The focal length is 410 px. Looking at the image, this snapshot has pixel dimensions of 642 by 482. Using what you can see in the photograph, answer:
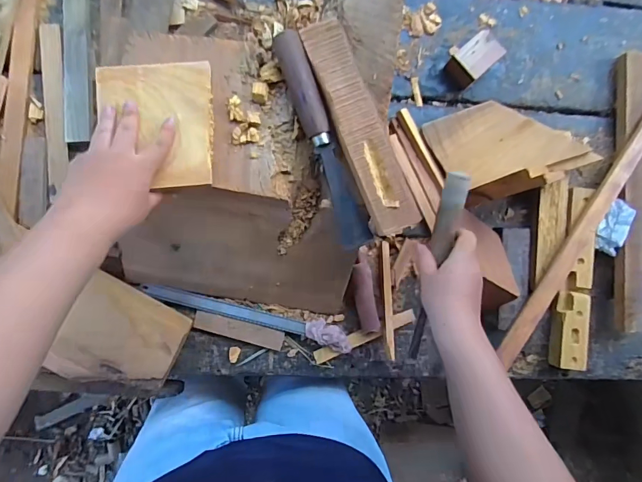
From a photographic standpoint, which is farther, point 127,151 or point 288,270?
point 288,270

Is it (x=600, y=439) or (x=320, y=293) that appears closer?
(x=320, y=293)

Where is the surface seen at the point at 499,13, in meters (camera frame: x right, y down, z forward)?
(0.305, -0.389, 0.696)

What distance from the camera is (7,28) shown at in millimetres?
605

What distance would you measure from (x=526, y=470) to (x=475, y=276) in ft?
0.63

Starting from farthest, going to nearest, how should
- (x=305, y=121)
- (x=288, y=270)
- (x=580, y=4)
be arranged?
(x=580, y=4)
(x=288, y=270)
(x=305, y=121)

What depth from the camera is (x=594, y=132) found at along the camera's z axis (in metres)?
0.69

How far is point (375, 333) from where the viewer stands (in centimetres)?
61.8

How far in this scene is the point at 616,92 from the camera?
700 millimetres

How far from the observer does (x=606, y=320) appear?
0.67 metres

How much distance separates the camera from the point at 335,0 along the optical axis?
0.51 metres

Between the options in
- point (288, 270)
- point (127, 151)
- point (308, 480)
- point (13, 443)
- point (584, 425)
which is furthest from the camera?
point (584, 425)

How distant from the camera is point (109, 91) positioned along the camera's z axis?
17.78 inches

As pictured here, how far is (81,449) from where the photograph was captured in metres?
1.17

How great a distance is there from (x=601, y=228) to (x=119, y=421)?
1.27 metres

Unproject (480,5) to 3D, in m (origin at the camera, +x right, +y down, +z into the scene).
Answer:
(0.271, -0.401, 0.693)

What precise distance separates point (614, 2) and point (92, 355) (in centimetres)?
106.1

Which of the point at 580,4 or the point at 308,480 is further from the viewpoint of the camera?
the point at 580,4

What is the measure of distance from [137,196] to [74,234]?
0.07 meters

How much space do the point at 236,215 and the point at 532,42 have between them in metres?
0.59

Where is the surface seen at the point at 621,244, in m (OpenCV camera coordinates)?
(0.477, 0.006, 0.646)

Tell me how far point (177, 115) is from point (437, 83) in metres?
0.44

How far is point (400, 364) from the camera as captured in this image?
63.4 centimetres
